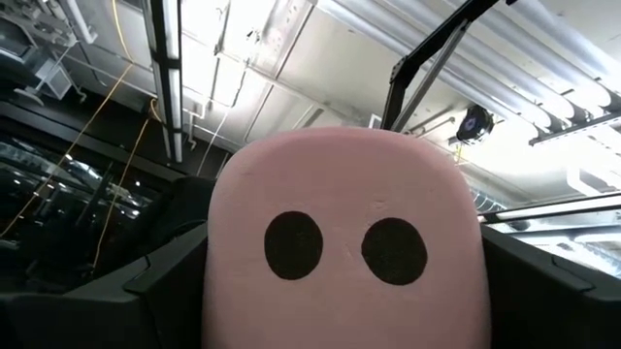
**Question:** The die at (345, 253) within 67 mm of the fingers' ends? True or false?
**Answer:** True

